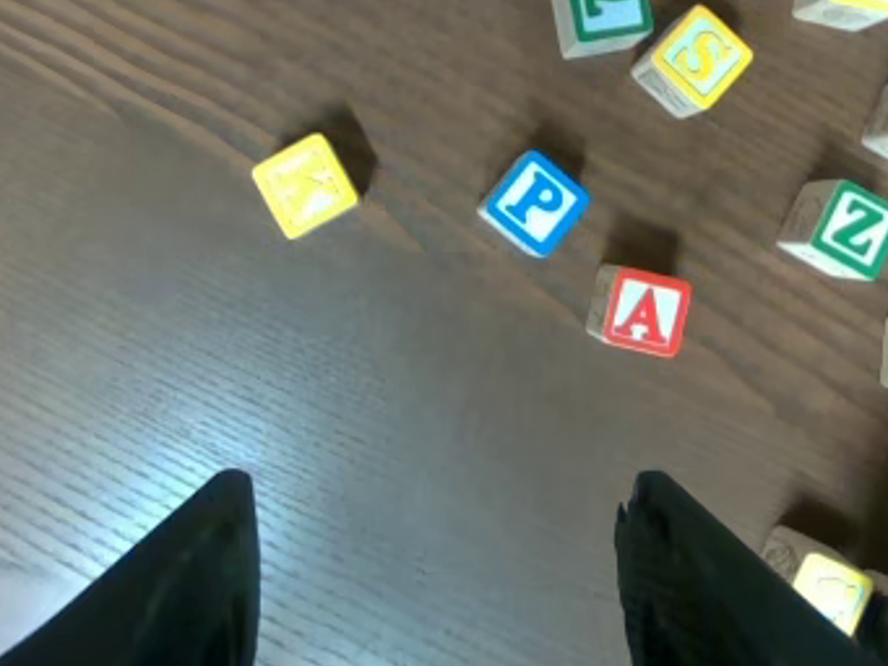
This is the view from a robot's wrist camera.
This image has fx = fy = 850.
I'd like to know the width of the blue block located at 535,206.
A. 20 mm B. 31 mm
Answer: B. 31 mm
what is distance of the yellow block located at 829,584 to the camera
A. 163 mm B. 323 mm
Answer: B. 323 mm
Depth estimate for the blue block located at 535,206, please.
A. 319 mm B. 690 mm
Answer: A. 319 mm
